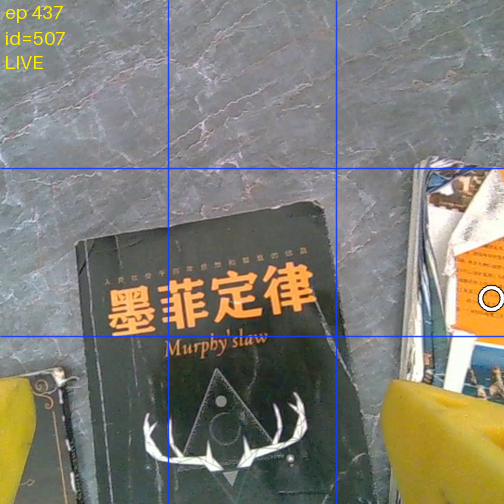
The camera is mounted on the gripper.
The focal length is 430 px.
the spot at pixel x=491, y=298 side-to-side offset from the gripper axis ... Right: 16 centimeters.
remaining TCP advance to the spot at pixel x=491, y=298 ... 13 centimeters.
